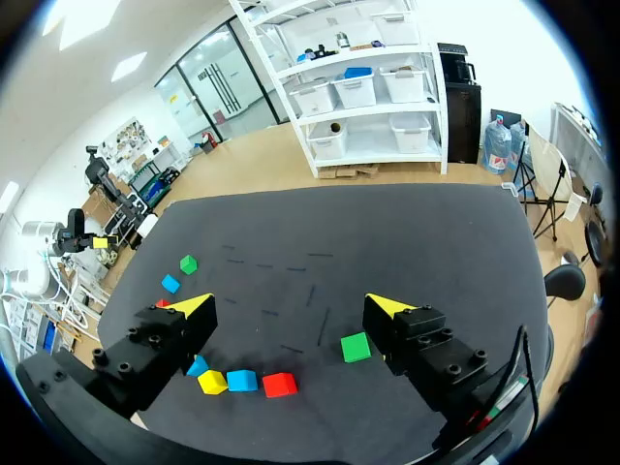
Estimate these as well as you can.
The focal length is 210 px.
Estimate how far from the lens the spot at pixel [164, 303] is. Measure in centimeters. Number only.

36.4

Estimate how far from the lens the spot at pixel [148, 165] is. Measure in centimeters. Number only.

303.6

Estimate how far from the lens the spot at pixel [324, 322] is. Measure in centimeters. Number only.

26.3

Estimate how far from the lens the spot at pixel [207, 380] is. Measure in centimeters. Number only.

21.7

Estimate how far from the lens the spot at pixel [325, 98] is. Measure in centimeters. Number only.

120.2

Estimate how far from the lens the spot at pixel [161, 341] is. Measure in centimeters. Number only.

5.4

